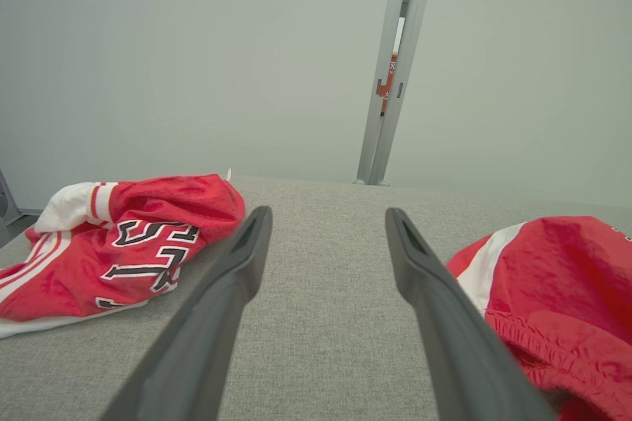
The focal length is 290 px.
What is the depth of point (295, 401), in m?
0.18
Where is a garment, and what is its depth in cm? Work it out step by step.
Pixel: (117, 233)
Opposite edges: (78, 184), (110, 313)
Apparent span = sqrt((110 - 78)^2 + (313 - 184)^2) = 133 px
Actual span: about 10.5 cm
Depth = focal length * actual span / apparent span = 290 * 10.5 / 133 = 22.9 cm
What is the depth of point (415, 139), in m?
0.74
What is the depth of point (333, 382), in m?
0.19
